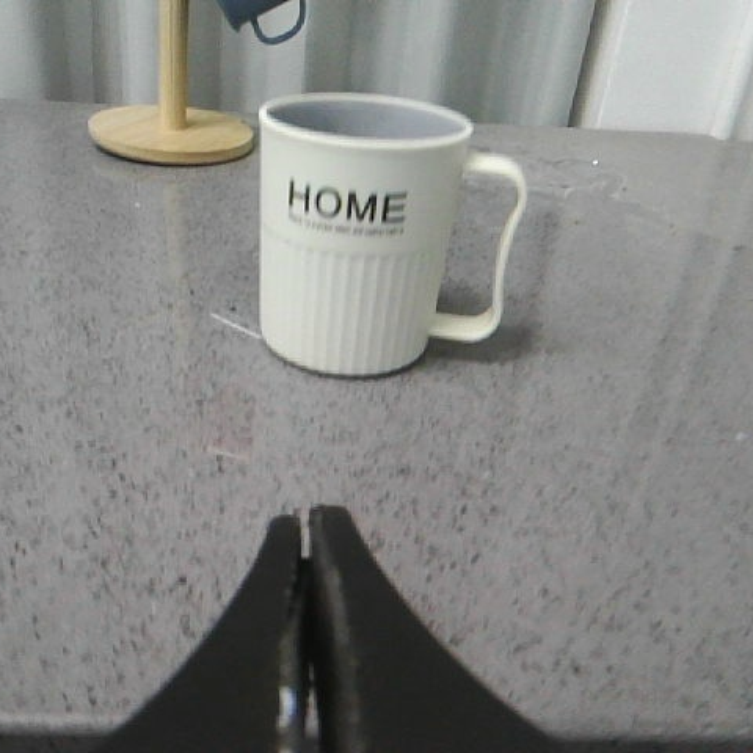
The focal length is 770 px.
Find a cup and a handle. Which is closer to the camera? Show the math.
Cup: at (361, 171), depth ≈ 27.6 cm
Handle: at (477, 328), depth ≈ 33.5 cm
Comparison: 27.6 < 33.5
Answer: cup
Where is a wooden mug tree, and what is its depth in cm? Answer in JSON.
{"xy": [167, 134], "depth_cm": 58.8}
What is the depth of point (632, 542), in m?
0.247
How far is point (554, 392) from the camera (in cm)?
32.2
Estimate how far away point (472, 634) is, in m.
0.211
